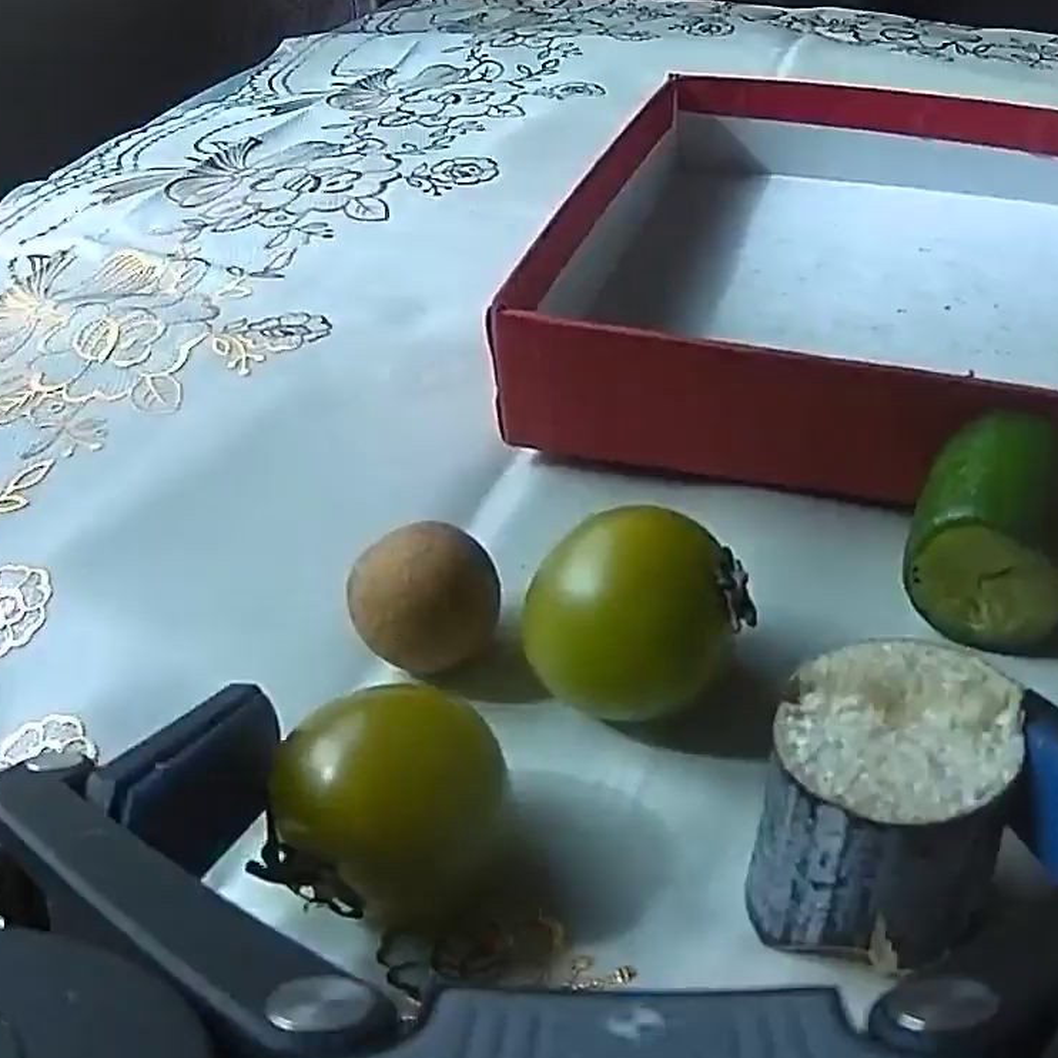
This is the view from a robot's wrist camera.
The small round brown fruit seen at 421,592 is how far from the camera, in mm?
179
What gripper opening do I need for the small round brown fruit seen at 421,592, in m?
0.027
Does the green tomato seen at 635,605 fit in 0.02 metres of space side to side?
No
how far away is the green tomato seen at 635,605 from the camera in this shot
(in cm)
16.7
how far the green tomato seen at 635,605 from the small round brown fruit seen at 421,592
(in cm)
3.9
